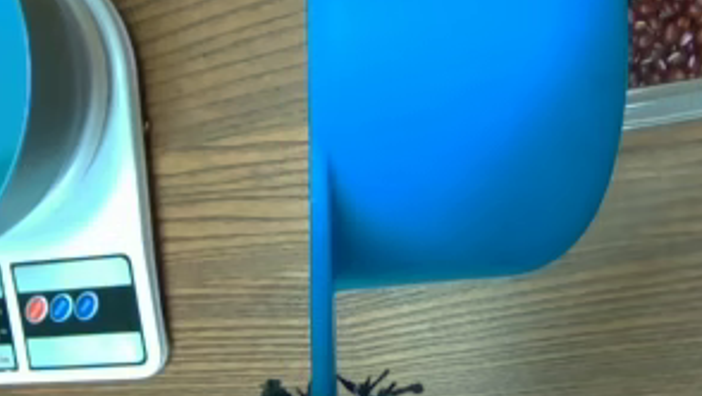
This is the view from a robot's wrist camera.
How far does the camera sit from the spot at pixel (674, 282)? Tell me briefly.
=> It's 33.3 cm away.
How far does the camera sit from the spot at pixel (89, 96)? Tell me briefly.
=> It's 35.1 cm away.
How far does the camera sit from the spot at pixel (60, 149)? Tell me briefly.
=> It's 32.7 cm away.
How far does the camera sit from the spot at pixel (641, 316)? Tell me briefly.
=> It's 33.7 cm away.
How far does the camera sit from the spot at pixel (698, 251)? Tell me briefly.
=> It's 33.0 cm away.
